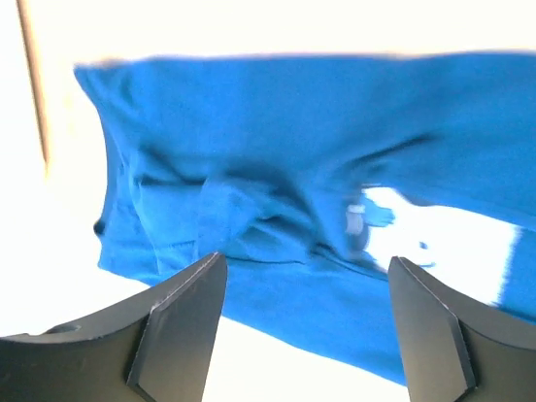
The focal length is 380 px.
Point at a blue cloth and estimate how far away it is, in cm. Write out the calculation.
Location: (243, 157)
Opposite edges: (347, 57), (353, 363)
Apparent size = sqrt((353 - 347)**2 + (363 - 57)**2) = 306 px
True size ~ 22.5 cm
Distance from the camera = focal length * true size / apparent size = 380 * 22.5 / 306 = 27.9 cm
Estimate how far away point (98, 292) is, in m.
0.437
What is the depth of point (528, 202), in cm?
21.6
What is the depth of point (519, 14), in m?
0.198
